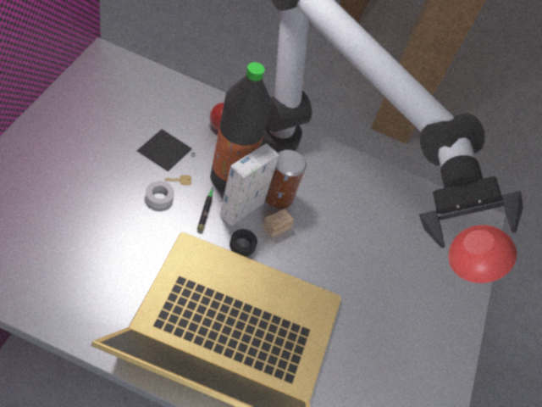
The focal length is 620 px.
depth to the laptop at pixel (x=229, y=327) (centimeters): 111.8
sensor-to-marker at pixel (x=205, y=211) distance (centimeters): 125.6
direct distance the marker at pixel (x=205, y=211)–the tile at pixel (x=164, y=149) (centimeters): 18.5
